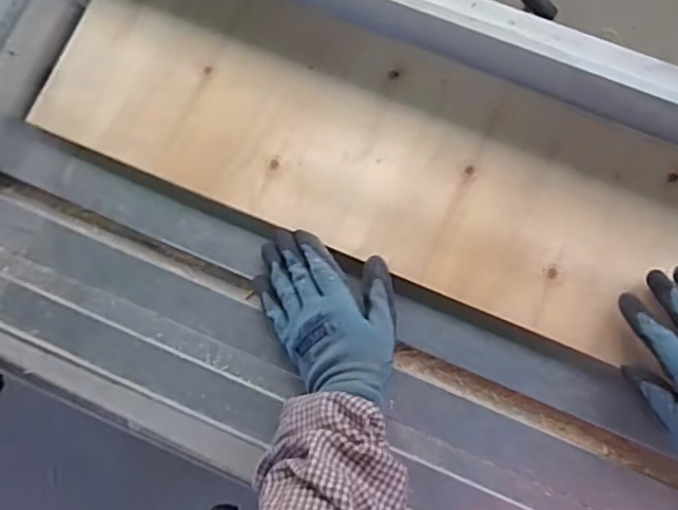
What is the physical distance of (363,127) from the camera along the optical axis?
0.54 m

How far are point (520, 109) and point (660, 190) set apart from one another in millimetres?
145

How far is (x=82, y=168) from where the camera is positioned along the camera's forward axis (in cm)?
60.0

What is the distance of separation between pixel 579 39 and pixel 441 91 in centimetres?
13.0

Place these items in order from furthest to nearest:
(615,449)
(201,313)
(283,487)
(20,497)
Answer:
1. (20,497)
2. (201,313)
3. (615,449)
4. (283,487)

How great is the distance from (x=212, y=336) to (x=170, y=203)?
0.13m

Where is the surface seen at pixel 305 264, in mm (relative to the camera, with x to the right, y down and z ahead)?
(-25, 8, 516)

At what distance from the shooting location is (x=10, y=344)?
0.58 meters

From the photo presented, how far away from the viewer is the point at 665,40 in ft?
4.35

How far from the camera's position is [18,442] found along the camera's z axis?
141.1 cm

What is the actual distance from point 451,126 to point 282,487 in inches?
12.76

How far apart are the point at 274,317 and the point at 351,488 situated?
176 mm

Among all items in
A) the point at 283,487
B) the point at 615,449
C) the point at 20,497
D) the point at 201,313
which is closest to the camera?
the point at 283,487

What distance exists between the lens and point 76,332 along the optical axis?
0.58m

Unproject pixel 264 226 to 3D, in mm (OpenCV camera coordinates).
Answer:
(-62, -26, 543)

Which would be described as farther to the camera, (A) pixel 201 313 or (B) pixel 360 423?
(A) pixel 201 313

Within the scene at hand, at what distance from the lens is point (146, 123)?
1.914ft

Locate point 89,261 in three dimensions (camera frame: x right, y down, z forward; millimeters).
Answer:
(-219, 5, 587)

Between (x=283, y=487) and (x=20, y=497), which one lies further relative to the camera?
(x=20, y=497)

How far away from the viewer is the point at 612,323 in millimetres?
463

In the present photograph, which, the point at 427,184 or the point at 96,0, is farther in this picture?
the point at 96,0

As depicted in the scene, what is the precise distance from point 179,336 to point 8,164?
235 millimetres

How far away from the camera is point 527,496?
0.48 meters
